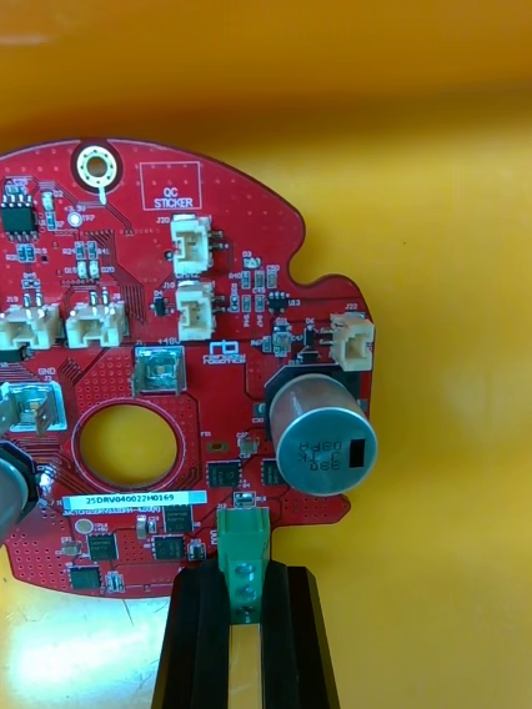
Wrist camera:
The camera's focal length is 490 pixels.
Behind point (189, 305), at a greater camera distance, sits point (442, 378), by 22 mm.
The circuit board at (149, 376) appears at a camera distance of 88 mm.
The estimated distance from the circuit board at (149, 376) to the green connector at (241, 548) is 37 mm.
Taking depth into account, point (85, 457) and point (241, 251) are 52 mm apart.
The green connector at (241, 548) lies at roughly 93 mm from the camera.
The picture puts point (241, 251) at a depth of 82 mm.
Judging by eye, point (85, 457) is 97 mm from the camera.
